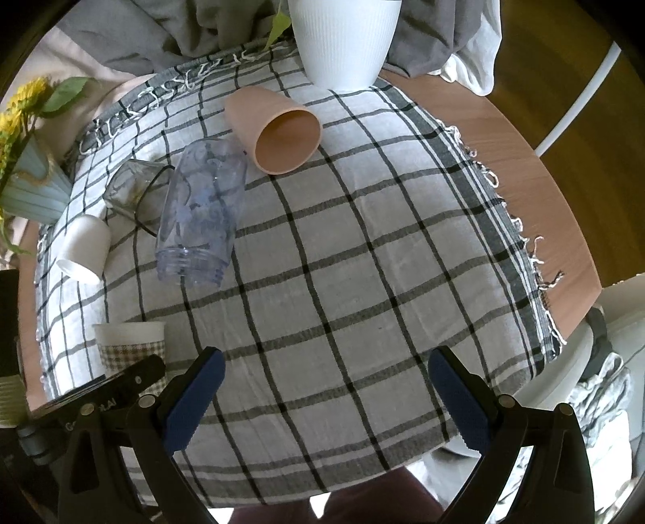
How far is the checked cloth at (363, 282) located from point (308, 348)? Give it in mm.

72 mm

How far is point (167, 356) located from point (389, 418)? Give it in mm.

209 mm

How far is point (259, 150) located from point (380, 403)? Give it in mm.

264 mm

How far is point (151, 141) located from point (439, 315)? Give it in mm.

443 mm

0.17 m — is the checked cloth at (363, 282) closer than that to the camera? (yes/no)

no

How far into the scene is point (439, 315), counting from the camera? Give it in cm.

20.2 cm

